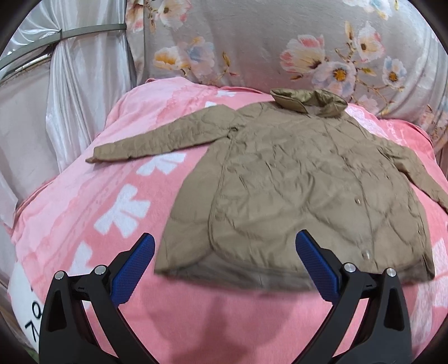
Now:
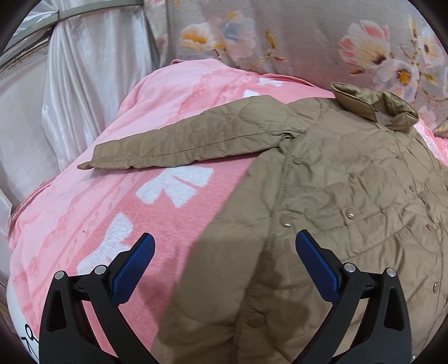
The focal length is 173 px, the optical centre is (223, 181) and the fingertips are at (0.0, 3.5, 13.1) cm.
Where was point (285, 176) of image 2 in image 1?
[230, 149]
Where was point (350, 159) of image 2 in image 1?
[276, 137]
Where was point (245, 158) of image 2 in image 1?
[206, 145]
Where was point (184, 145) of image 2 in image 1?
[166, 140]
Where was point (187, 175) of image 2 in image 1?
[170, 158]
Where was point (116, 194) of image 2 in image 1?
[120, 175]
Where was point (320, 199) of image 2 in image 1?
[251, 158]
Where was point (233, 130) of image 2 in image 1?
[198, 128]
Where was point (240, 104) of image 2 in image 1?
[202, 112]
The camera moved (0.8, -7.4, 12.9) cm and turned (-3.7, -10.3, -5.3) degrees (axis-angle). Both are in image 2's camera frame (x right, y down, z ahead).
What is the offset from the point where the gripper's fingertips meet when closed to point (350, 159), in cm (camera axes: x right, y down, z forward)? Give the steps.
In image 1: (276, 137)
Lens distortion: too large to triangulate
Depth ~ 19.2 cm
Right of the camera ~ 17.7 cm
Down from the camera ~ -3.1 cm
Offset = (right, down, depth) - fingertips = (17.7, -3.1, 19.2) - (0.0, 3.5, 13.1) = (17.7, -6.6, 6.1) cm
Between the fingers? no
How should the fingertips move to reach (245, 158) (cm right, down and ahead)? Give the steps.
In image 1: (206, 145)
Lens distortion: too large to triangulate
Depth ~ 25.8 cm
Right of the camera = (x - centre x) * depth / focal length = (245 - 223) * 25.8 / 173 = 3.3 cm
Down from the camera = (y - centre y) * depth / focal length = (158 - 181) * 25.8 / 173 = -3.4 cm
Offset = (right, down, depth) - fingertips = (3.3, -3.4, 25.8) - (0.0, 3.5, 13.1) = (3.3, -6.9, 12.7) cm
Between the fingers? no
